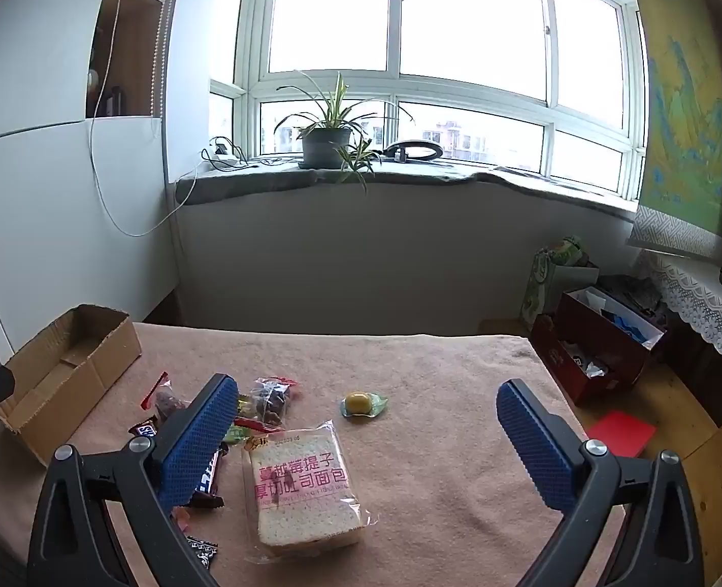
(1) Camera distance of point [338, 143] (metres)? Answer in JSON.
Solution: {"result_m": 0.780}
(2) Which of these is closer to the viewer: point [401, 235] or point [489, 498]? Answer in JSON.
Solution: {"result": "point [489, 498]"}
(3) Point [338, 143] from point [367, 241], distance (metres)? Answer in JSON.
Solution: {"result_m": 0.282}
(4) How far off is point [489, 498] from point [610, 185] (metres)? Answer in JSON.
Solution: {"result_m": 2.121}
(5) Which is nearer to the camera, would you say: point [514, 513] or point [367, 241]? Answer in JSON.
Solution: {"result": "point [514, 513]"}
